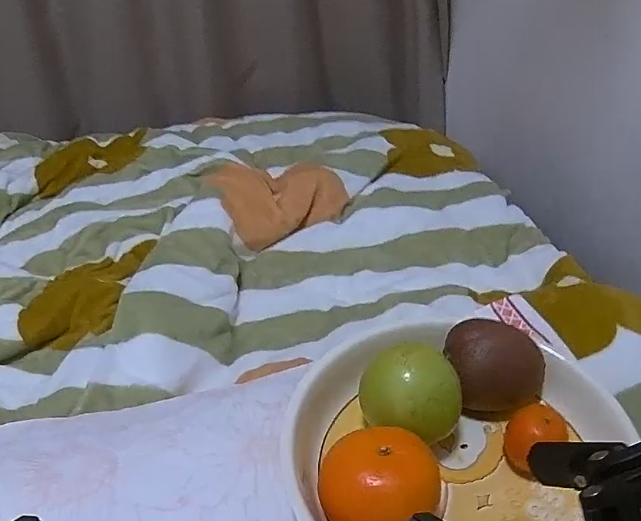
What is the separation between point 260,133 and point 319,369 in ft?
3.061

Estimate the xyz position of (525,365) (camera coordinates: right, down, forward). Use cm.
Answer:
(11.9, 5.5, 31.3)

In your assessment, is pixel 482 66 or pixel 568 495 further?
pixel 482 66

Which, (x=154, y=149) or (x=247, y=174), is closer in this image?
(x=247, y=174)

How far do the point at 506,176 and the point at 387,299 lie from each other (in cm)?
62.8

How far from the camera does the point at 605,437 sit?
0.294m

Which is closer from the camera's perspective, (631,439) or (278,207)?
(631,439)

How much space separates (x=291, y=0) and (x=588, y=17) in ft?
2.241

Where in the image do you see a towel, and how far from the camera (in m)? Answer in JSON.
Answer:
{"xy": [101, 494], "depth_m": 0.269}

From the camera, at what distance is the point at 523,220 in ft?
2.870

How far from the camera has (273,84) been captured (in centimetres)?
138.1

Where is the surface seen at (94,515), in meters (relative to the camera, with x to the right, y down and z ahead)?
(-0.115, 0.129, 0.258)

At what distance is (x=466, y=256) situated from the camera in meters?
0.797

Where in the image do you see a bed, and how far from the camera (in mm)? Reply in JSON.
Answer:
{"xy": [108, 271], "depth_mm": 735}

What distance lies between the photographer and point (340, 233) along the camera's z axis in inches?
33.49

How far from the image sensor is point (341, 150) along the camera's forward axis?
40.43 inches

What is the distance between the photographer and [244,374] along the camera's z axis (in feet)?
1.970

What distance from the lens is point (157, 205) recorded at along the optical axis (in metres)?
0.898

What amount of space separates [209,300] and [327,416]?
0.395 m
